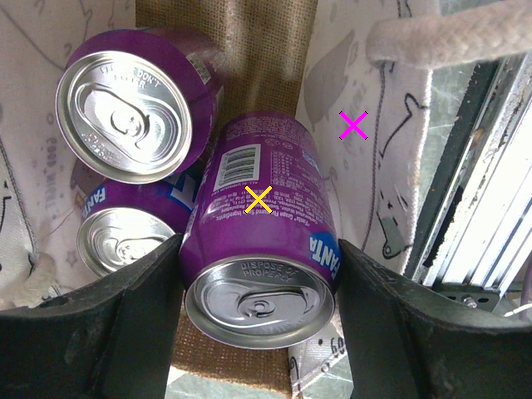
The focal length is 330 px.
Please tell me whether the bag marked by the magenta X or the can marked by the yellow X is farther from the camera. The bag
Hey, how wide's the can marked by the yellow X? 5.8 cm
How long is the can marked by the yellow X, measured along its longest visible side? 11.3 cm
